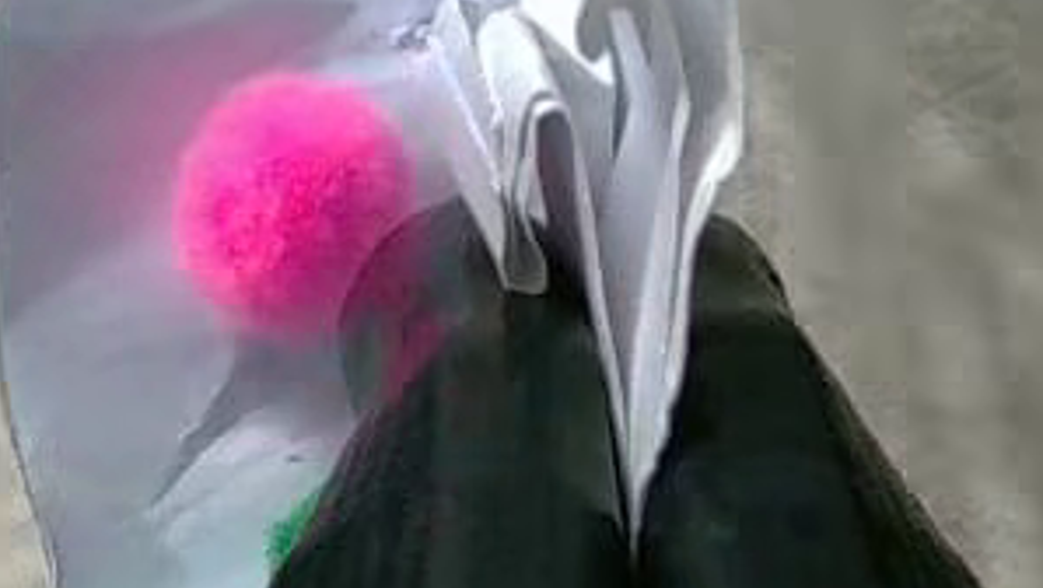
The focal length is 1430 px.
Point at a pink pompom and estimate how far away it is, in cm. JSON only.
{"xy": [292, 176], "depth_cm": 10.8}
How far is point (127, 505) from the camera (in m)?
0.111
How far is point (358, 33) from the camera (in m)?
0.114
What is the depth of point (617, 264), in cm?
7.7
